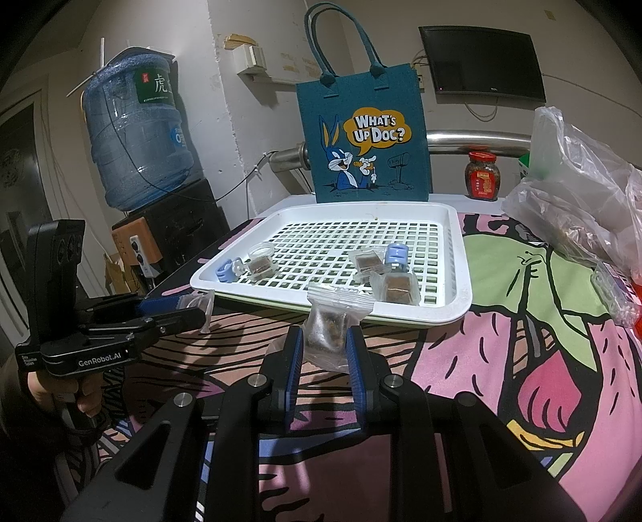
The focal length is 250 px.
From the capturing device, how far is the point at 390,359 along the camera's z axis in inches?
7.21

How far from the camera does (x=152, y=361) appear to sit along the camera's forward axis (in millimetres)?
219

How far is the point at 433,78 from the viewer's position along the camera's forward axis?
1.053 metres

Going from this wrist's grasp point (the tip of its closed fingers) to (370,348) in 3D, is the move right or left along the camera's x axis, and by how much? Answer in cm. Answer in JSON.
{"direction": "right", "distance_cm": 3.8}

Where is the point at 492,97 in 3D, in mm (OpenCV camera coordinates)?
(1037, -1052, 962)

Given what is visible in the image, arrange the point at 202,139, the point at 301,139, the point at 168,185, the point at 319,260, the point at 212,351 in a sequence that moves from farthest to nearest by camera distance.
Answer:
the point at 301,139, the point at 202,139, the point at 168,185, the point at 319,260, the point at 212,351

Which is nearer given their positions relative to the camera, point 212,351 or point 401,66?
point 212,351

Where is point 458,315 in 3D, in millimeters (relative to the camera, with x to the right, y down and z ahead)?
(99, 34, 160)

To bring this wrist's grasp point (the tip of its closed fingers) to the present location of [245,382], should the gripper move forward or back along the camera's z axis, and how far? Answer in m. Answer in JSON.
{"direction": "back", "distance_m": 0.054}

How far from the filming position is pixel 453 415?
61 mm

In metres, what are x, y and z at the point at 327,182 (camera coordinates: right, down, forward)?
(0.011, -0.198, 0.543)

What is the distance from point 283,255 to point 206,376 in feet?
0.662

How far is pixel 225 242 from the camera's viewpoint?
0.477m

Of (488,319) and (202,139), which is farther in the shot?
(202,139)

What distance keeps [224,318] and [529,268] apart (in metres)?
0.370

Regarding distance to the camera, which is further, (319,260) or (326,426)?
(319,260)

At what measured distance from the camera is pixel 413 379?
0.530ft

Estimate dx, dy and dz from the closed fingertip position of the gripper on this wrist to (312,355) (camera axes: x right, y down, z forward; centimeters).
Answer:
(-0.7, 1.1, 0.3)

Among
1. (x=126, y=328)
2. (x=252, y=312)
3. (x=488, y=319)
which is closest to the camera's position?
(x=126, y=328)

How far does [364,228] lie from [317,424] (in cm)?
29.2

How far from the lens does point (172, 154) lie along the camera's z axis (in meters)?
0.453

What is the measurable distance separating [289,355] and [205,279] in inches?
10.10

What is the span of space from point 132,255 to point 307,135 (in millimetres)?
504

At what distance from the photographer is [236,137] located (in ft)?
1.748

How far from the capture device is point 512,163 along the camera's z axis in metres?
1.051

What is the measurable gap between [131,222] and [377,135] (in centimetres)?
57.5

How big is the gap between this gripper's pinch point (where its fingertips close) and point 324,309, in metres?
0.018
